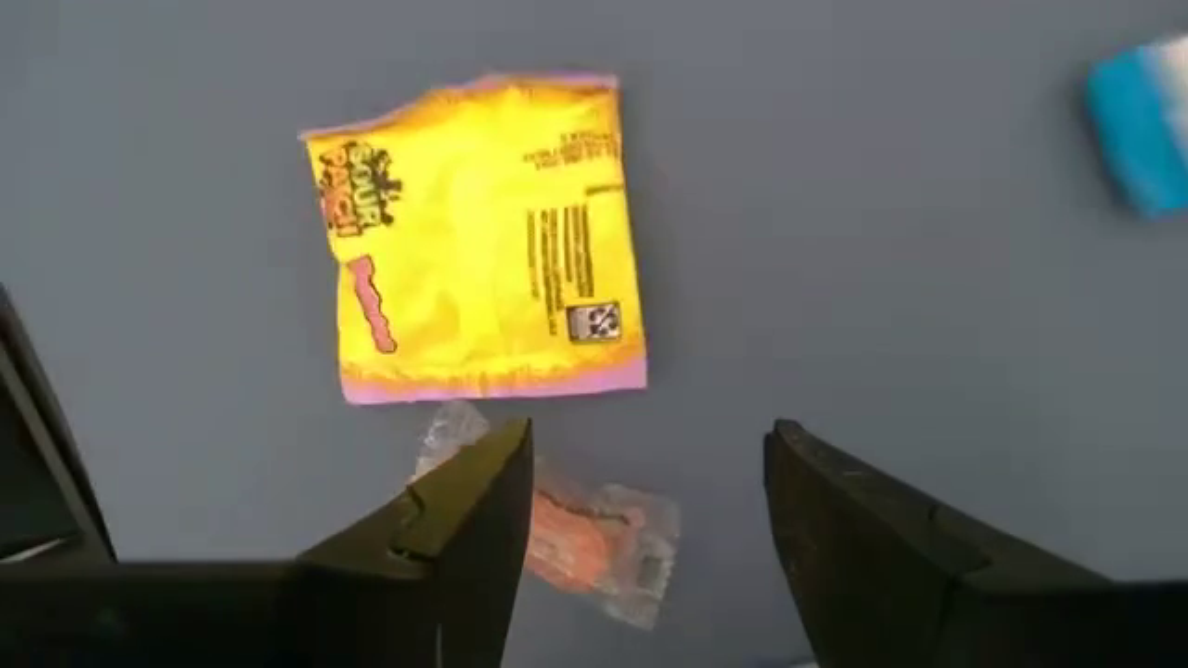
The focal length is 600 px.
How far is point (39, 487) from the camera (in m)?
0.19
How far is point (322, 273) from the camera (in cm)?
16.1
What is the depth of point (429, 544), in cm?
6.0
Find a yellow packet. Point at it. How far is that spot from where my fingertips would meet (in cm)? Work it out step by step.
Where the fingertips would meet: at (656, 439), depth ≈ 10.9 cm
Yellow packet: at (472, 193), depth ≈ 14.0 cm
Ahead = object depth − fingertip depth = 14.0 − 10.9 = 3.1 cm
Right of the fingertips ≈ -4.0 cm
Down from the fingertips ≈ -5.2 cm
Distance = √(ahead² + right² + down²) = √(3.1² + (-4.0)² + (-5.2)²) = 7.3 cm
